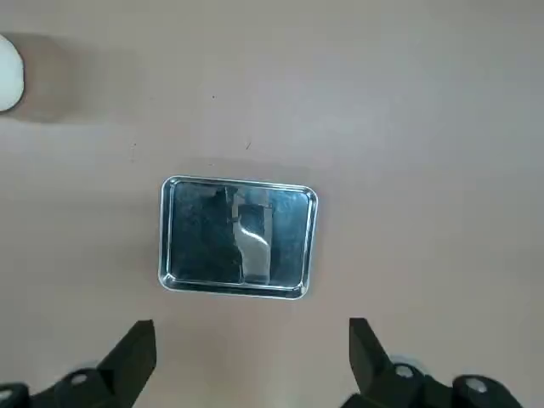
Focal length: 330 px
Compared with the point at (508,395), the tray @ (238,238) is farther from the lens by 19.5 inches.
Between the point at (450,340) and the point at (93,18), the more distant from the lens is the point at (450,340).
From the lens, the point at (150,216) is about 22.6 inches away.
Along the camera's viewing axis, the point at (427,82) is 21.6 inches out.
The estimated distance from the point at (93,18) to the tray @ (238,238) is 16.9 inches.
